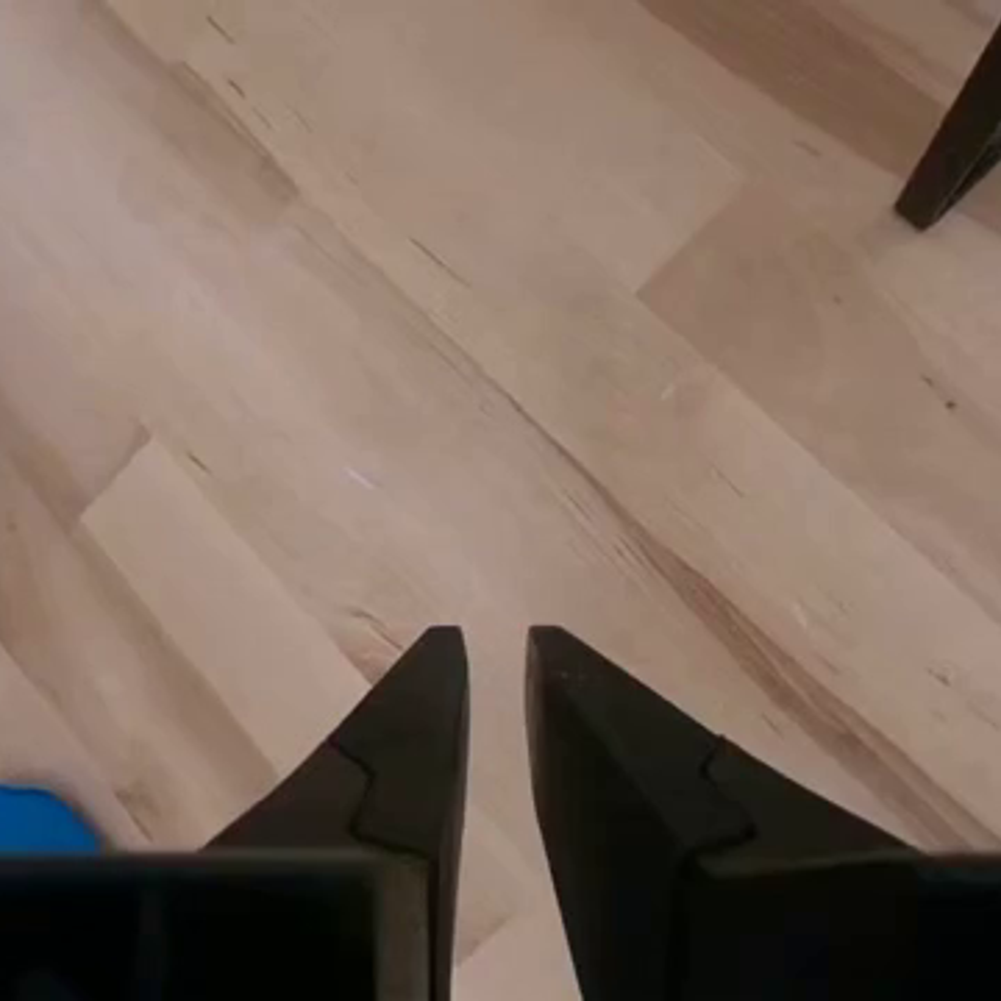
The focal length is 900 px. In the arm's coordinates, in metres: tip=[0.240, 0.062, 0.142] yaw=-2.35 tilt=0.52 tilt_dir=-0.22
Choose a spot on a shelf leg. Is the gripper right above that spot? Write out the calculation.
Shelf leg: pixel (999, 104)
Going straight down, the gripper lands at: (615, 612)
Error right in the picture ≈ 0.085 m
Error up in the picture ≈ 0.108 m
Picture right, in the arm's axes = (cos(yaw), sin(yaw)) = (cos(-2.35), sin(-2.35)) = (-0.703, -0.711)
Picture up, in the arm's axes = (-sin(yaw), cos(yaw)) = (0.711, -0.703)
Move = error right * picture right + error up * picture up = 0.085 * (-0.703, -0.711) + 0.108 * (0.711, -0.703) = (0.017, -0.136) m
Target = tip + move = (0.240, 0.062) + (0.017, -0.136) = (0.257, -0.074) m
Distance to move = sqrt(0.017^2 + (-0.136)^2) = 0.137 m
Lined up (within 0.02 m)? 0.137 >= 0.02, so no
